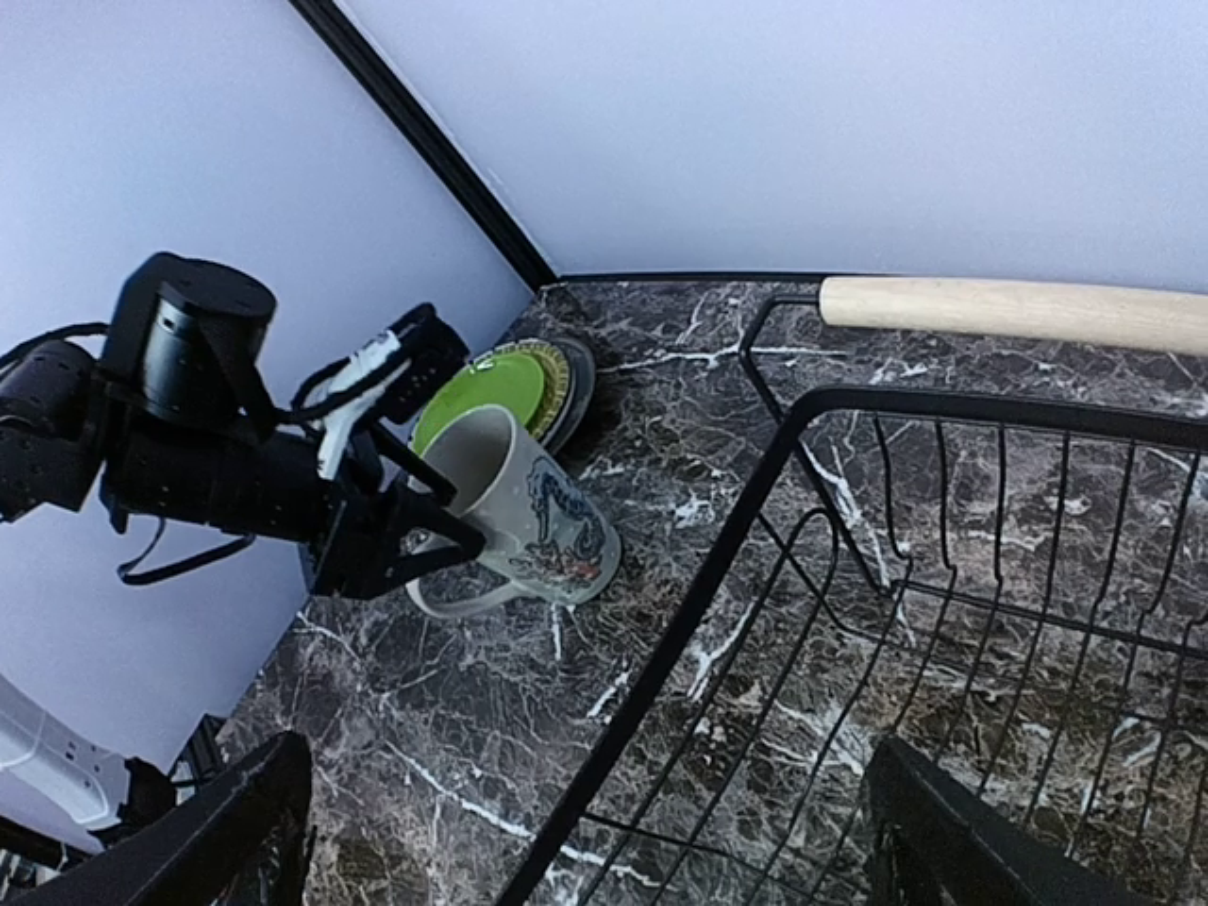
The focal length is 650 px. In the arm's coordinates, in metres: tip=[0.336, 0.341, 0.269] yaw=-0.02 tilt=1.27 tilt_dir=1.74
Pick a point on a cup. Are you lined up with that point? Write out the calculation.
Cup: at (552, 542)
Spot straight below the gripper: (857, 877)
Gap right in the image ≈ -0.137 m
Gap up in the image ≈ 0.218 m
Image right, in the arm's axes = (cos(yaw), sin(yaw)) = (cos(-0.02), sin(-0.02)) = (1.000, -0.020)
Image up, in the arm's axes = (-sin(yaw), cos(yaw)) = (0.020, 1.000)
Move = gap right × image right + gap up × image up = -0.137 × (1.000, -0.020) + 0.218 × (0.020, 1.000) = (-0.133, 0.221) m
New position = tip + move = (0.336, 0.341) + (-0.133, 0.221) = (0.203, 0.562) m
Length of the move = √((-0.133)² + 0.221²) = 0.258 m
Lined up (within 0.02 m)? 0.258 ≥ 0.02, so no
